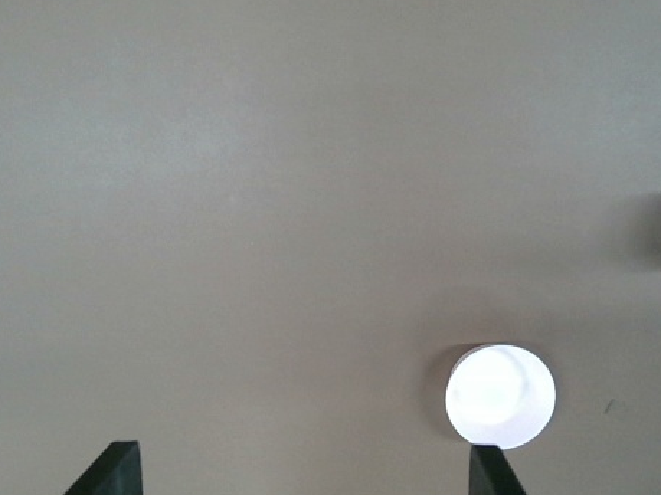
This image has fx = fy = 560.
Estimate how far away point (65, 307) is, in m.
0.641
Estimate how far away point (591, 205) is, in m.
0.611
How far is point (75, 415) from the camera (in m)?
0.658
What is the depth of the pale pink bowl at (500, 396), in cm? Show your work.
True span ≈ 12.3 cm
Edge pixels: (446, 386), (555, 406)
Span in pixels = sqrt((555 - 446)^2 + (406 - 386)^2) = 111 px
Distance = focal length * true span / span in pixels = 560 * 12.3 / 111 = 62.1 cm
